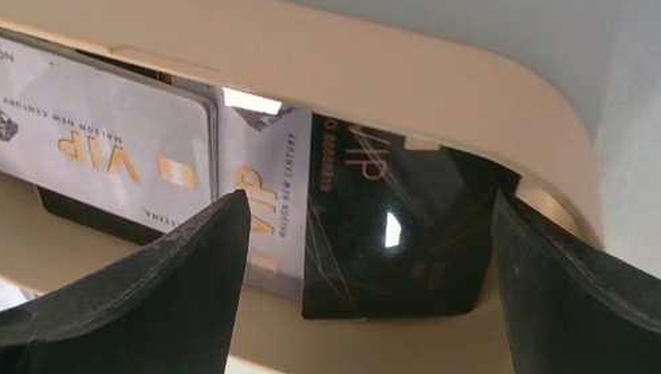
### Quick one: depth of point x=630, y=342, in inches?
Around 2.8 inches.

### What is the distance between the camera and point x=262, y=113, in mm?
Around 139 millimetres.

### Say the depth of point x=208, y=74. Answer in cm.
Around 11.2 centimetres.

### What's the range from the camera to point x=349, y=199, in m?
Around 0.150 metres.

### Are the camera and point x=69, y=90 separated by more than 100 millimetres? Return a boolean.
True

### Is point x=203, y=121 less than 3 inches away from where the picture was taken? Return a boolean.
False

